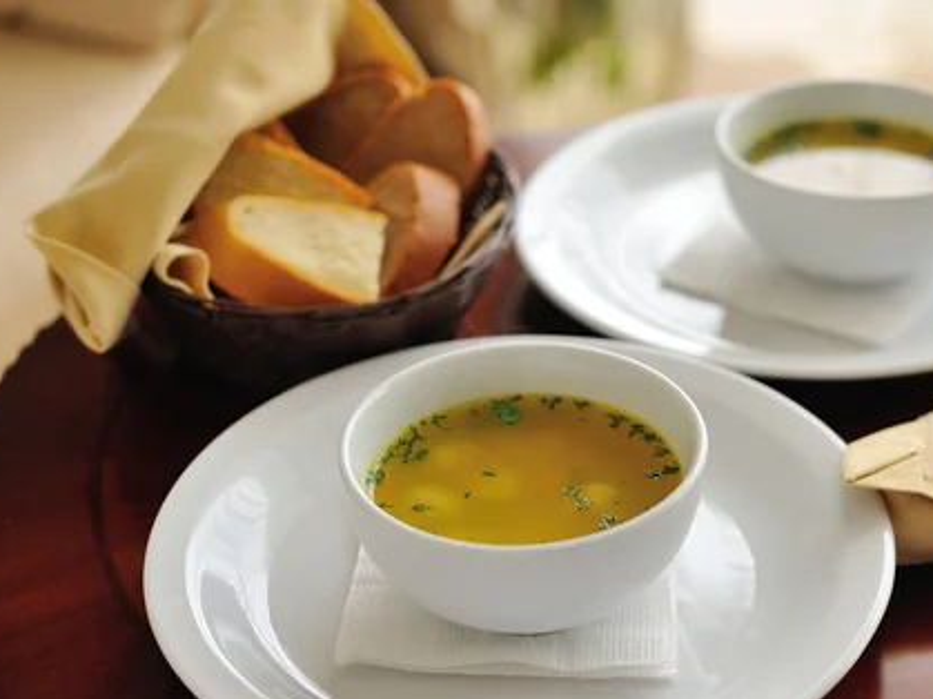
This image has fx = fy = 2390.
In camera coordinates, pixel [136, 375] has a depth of 0.94 meters.
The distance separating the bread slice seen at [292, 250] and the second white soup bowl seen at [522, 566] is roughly 0.23 meters.
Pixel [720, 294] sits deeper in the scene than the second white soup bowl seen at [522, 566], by 0.25 meters.
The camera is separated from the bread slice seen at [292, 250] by 0.91 meters.
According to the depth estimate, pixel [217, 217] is 0.92 meters from the camera.
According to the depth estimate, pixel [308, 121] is 1.02 meters from the camera.
